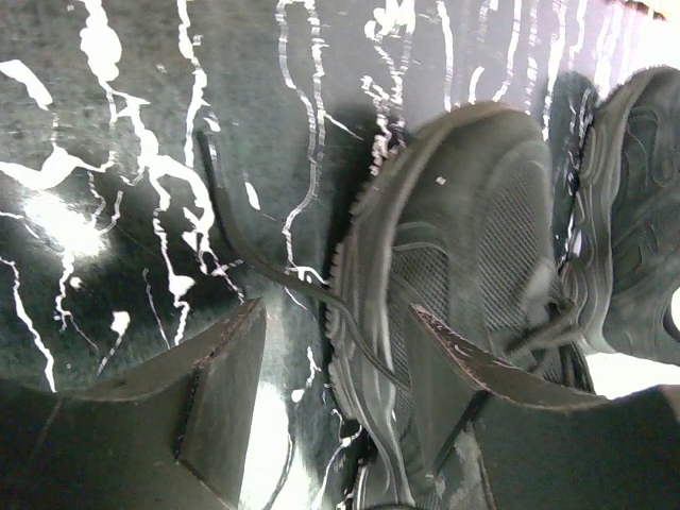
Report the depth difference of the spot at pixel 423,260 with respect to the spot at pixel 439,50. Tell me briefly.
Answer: -43 millimetres.
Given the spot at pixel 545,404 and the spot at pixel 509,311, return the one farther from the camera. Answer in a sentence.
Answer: The spot at pixel 509,311 sits farther back.
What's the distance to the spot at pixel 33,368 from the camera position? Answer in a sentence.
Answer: I'd say 113 millimetres.
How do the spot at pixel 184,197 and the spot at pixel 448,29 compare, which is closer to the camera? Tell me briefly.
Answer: Should be the spot at pixel 184,197.
